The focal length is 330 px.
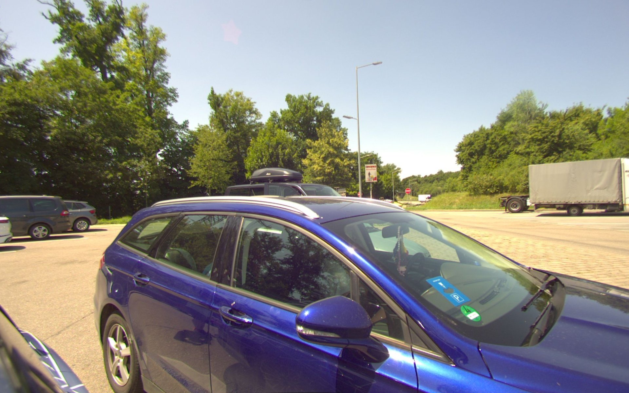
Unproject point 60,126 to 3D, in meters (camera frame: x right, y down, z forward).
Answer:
(-17.42, -4.70, 22.84)

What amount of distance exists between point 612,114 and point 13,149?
55.9 m

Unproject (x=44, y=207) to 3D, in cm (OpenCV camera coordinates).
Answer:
(-1044, 48, 1288)

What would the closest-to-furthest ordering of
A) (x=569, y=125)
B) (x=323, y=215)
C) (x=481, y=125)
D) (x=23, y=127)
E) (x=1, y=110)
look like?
(x=323, y=215), (x=1, y=110), (x=23, y=127), (x=569, y=125), (x=481, y=125)

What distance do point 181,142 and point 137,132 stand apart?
11025 millimetres

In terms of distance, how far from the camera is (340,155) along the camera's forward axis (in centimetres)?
2454

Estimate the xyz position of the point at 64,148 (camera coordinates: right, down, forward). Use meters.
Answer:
(-18.12, -3.39, 24.17)

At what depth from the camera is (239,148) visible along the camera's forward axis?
182 ft

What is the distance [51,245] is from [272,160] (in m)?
24.4

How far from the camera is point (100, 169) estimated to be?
24.7 metres

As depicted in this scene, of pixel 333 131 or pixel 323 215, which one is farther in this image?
pixel 333 131

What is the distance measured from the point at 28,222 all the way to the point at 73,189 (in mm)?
13170

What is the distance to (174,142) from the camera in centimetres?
3917

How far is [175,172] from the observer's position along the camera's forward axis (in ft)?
137

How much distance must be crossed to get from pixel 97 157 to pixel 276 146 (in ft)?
54.3

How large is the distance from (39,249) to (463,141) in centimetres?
4995

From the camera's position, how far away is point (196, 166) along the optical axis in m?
32.8

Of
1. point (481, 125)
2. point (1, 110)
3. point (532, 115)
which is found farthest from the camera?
point (481, 125)

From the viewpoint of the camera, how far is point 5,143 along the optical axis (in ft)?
68.3

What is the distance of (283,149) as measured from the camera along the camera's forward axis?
117 ft

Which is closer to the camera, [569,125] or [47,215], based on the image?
[47,215]

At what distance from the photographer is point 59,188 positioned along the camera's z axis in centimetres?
2567

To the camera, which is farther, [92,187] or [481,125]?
[481,125]
